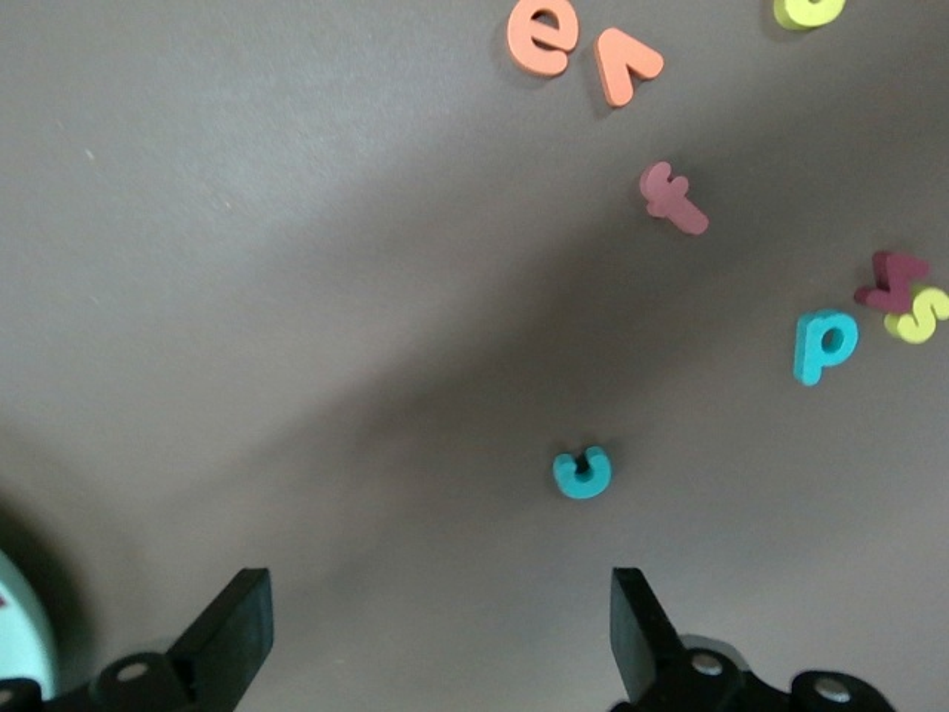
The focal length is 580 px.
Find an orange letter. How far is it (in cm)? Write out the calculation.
Location: (528, 36)
Opposite edges: (507, 38), (577, 38)
Span in pixels = 577 − 507 = 70 px
Physical span ≈ 2.5 cm
Distance = focal length × physical span / span in pixels = 580 × 2.5 / 70 = 20.7 cm
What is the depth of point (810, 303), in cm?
24.9
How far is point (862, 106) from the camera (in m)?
0.225
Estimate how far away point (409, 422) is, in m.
0.247
